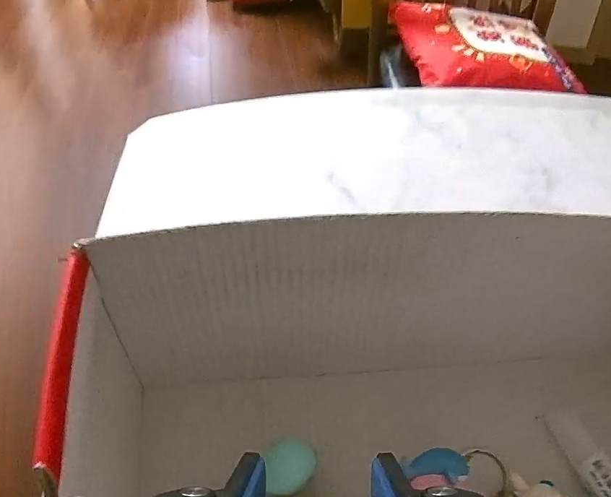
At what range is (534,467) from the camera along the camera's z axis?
237mm

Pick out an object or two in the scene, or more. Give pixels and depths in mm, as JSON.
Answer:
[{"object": "open cardboard box", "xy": [383, 304], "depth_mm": 234}, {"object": "red cushion", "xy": [482, 48], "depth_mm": 935}]

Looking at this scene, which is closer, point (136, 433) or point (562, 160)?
point (136, 433)

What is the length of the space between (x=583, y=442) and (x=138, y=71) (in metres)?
2.065

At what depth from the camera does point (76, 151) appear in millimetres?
1634

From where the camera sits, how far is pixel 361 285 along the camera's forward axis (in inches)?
8.85

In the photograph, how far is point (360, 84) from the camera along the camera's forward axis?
1.860 metres

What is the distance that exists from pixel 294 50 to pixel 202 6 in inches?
25.93

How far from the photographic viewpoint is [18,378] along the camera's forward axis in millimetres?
1091

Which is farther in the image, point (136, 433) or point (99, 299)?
point (136, 433)

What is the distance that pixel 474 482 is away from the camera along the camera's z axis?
9.18 inches

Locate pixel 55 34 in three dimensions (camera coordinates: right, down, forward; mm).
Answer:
(-1190, -1076, 2277)

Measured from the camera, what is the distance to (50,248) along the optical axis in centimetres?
135.4

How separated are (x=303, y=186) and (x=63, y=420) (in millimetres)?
256

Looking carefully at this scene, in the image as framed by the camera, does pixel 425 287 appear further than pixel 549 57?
No

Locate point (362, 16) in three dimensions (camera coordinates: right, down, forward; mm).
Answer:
(195, -839, 1816)

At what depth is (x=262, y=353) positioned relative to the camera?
0.828 ft

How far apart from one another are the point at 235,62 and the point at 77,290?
6.394 ft
